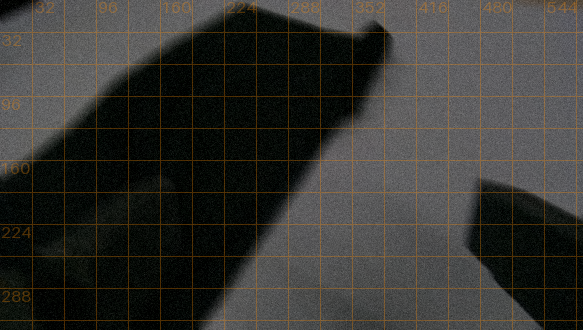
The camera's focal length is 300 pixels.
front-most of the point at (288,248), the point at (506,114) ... The point at (288,248)
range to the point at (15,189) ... 0.213m
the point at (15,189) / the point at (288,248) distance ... 0.203m
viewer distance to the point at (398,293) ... 0.145m
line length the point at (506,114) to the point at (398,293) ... 0.149m
